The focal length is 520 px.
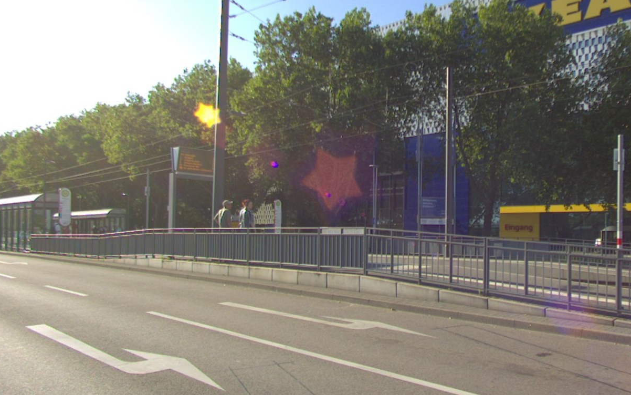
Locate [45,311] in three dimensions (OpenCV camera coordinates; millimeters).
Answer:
(-4773, 1994, 9974)

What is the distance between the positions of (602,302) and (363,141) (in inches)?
1305

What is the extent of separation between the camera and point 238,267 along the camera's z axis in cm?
1444

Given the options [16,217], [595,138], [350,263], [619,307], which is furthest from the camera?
[595,138]

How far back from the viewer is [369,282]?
33.5ft

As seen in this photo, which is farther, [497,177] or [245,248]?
[497,177]

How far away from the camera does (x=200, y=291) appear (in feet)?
41.9

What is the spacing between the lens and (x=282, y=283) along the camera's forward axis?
12306 millimetres

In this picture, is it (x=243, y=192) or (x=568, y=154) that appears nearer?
(x=568, y=154)

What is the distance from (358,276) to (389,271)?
1.14 metres

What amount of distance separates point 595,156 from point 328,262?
32400 millimetres

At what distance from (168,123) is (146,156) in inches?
180

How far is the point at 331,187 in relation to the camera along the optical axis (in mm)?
57666

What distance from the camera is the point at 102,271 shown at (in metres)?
19.1

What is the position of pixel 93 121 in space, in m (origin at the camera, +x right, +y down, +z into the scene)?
(-30.74, -10.32, 78.56)

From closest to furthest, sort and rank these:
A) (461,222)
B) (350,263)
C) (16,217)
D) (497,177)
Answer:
(350,263) → (16,217) → (497,177) → (461,222)

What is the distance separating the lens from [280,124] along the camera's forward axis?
163 feet

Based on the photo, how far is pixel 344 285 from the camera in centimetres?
1075

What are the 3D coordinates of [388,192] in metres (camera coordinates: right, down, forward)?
(10.85, -0.74, 76.29)

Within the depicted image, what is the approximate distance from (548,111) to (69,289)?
36307 millimetres

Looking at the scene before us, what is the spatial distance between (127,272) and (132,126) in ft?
129

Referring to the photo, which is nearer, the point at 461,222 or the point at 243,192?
the point at 243,192

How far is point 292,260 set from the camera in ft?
40.6
